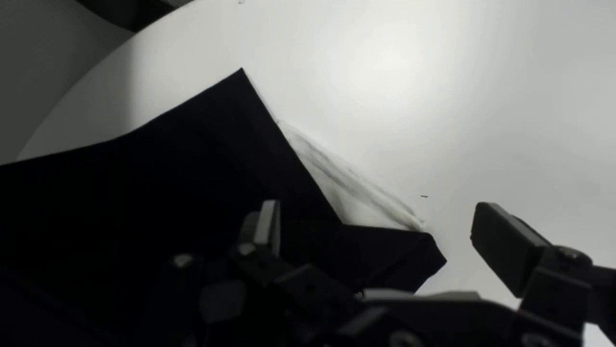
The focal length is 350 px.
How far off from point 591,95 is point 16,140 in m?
0.487

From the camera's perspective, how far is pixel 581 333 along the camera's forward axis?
0.077 m

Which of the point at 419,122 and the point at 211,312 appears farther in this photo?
the point at 419,122

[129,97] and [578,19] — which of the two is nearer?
[578,19]

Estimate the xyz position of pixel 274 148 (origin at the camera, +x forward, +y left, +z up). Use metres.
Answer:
(0.286, 0.028, 0.021)

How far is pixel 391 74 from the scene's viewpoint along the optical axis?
0.269 m

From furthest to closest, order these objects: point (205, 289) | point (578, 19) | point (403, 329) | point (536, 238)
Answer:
point (578, 19) > point (536, 238) > point (205, 289) > point (403, 329)

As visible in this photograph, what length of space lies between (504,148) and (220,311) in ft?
0.763

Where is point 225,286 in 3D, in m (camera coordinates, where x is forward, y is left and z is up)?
(0.110, 0.026, -0.035)

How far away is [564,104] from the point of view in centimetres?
24.5

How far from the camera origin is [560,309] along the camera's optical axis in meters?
0.085

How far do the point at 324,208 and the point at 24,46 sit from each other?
0.268m

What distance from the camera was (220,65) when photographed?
29.8cm

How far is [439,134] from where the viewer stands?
265 mm

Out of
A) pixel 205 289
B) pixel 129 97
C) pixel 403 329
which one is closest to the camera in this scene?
pixel 403 329

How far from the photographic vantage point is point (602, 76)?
0.238 m

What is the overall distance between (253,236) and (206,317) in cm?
3.2

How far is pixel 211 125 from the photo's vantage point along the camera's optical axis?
0.969 ft

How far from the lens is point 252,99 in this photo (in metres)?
0.290

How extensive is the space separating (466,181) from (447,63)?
0.089m

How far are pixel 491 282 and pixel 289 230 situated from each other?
158 millimetres

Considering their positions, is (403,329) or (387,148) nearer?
(403,329)

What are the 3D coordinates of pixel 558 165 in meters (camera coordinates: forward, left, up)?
(0.250, -0.177, 0.006)
